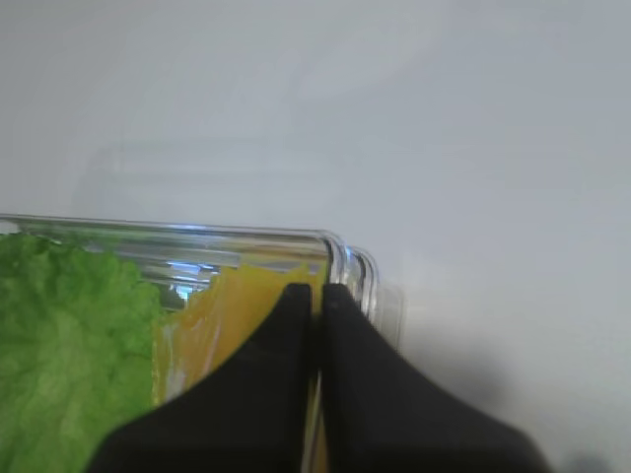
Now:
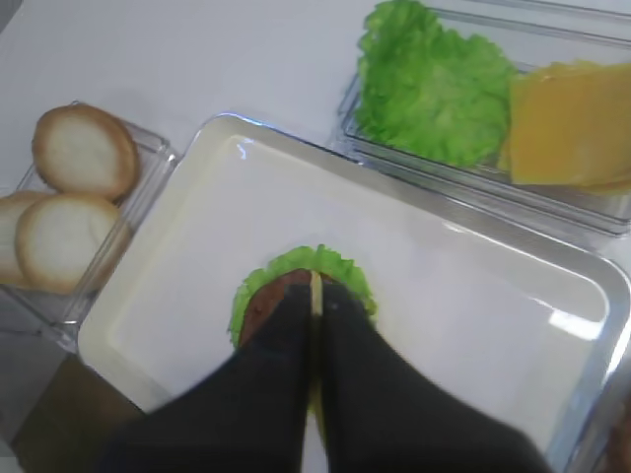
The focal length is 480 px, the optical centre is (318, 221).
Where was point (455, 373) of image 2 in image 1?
out of view
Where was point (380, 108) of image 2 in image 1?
out of view
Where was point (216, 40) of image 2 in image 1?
out of view
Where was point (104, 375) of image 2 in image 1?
out of view
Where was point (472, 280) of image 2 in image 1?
out of view
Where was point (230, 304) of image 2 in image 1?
out of view
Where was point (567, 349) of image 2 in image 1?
out of view
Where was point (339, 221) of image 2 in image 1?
out of view
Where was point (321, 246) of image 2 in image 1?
out of view
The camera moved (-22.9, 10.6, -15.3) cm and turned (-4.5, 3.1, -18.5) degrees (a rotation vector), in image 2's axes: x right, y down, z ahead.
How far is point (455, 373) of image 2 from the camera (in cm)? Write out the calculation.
Same point in image 1: out of view, so can't triangulate
Estimated depth ≈ 33.2 cm
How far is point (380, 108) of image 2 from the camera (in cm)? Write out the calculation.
Same point in image 1: out of view, so can't triangulate
Estimated depth ≈ 35.1 cm
